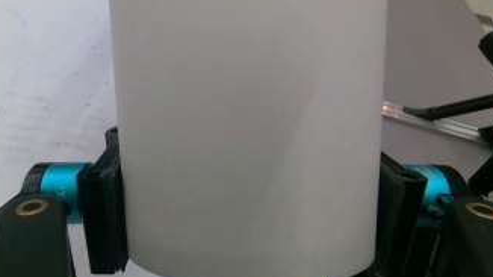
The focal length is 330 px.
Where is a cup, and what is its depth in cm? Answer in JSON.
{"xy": [248, 112], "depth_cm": 6.5}
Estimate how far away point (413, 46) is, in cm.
158.1
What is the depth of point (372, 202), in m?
0.076
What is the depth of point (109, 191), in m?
0.078
